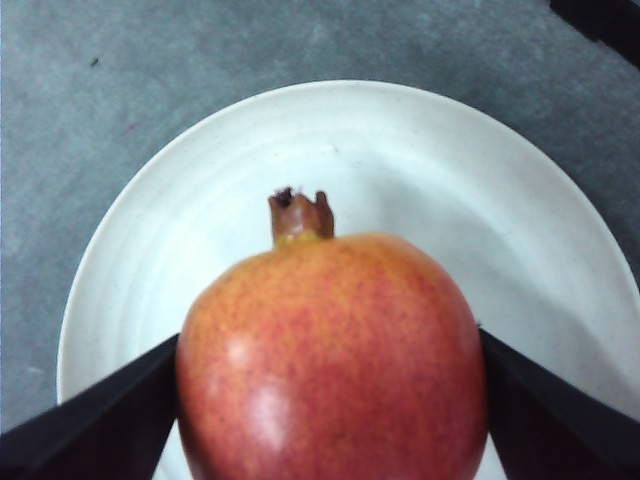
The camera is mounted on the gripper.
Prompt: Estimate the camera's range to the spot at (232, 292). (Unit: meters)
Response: 0.091 m

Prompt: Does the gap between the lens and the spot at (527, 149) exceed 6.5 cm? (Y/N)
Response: Y

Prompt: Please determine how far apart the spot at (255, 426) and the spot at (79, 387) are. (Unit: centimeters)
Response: 12.9 cm

